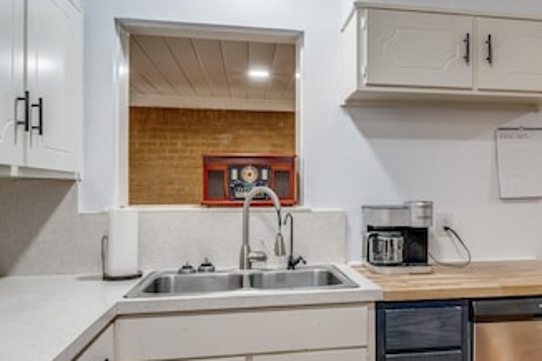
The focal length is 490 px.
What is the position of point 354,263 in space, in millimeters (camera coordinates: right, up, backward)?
(413, -403, -2313)

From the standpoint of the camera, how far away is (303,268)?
2.21 m

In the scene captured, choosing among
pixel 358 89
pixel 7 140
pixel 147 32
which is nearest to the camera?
pixel 7 140

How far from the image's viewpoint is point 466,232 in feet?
7.73

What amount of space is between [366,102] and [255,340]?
1.25 m

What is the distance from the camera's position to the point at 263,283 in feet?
7.16

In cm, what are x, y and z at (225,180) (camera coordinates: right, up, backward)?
(-20, 0, -235)

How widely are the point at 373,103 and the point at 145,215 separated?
3.91 ft

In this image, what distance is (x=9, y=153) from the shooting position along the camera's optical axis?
154 cm

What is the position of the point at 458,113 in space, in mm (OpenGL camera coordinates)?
(956, 338, -2376)

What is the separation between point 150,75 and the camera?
4.35 metres

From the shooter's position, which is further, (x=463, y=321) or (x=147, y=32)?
(x=147, y=32)

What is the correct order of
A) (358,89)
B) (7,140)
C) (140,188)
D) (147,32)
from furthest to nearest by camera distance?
1. (140,188)
2. (147,32)
3. (358,89)
4. (7,140)

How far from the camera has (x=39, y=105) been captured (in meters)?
1.74

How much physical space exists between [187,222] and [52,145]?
0.65m

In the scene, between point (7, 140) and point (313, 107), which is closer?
point (7, 140)

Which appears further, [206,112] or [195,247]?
[206,112]

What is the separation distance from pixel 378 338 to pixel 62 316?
1.03 metres

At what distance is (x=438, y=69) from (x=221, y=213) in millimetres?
1175

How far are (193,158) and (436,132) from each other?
133 inches

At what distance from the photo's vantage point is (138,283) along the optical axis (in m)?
2.00

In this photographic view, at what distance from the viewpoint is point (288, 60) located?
381cm

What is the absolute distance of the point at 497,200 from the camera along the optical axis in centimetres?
237
